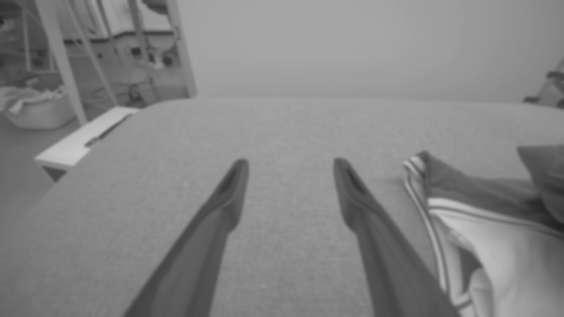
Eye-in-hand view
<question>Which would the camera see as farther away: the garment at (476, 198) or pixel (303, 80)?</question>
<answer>Pixel (303, 80).</answer>
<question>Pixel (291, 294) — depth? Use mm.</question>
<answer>About 178 mm.</answer>
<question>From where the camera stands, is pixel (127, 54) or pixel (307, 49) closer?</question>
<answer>Pixel (307, 49).</answer>
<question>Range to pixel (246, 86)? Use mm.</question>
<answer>About 708 mm.</answer>
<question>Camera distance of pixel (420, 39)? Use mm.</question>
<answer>About 591 mm.</answer>
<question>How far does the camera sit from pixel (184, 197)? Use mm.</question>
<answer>About 248 mm.</answer>
